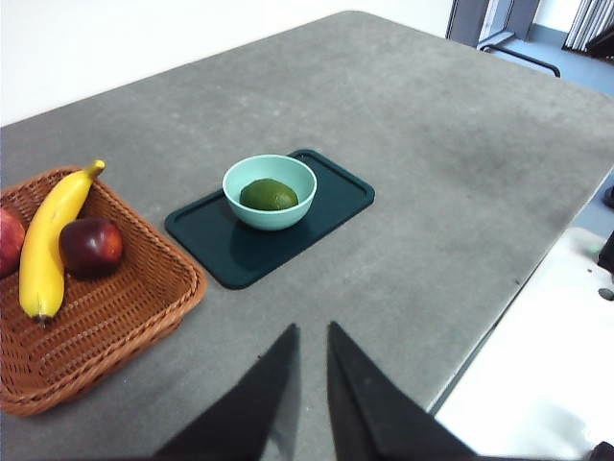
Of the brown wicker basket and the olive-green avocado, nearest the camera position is the brown wicker basket.
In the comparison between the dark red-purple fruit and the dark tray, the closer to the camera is the dark red-purple fruit.
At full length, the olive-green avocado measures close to 7.3 cm.
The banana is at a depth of 48.2 cm.
